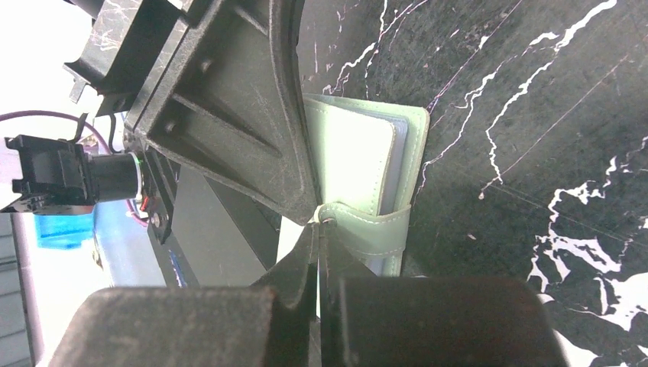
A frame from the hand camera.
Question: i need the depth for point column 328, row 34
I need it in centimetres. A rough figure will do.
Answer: 18 centimetres.

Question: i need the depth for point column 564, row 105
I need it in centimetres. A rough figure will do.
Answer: 11 centimetres.

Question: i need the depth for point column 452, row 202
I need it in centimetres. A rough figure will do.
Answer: 14 centimetres.

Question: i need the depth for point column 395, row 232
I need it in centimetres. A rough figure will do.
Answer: 15 centimetres.

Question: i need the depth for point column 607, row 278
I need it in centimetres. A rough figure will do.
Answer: 11 centimetres.

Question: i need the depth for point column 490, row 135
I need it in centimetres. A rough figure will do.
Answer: 13 centimetres.

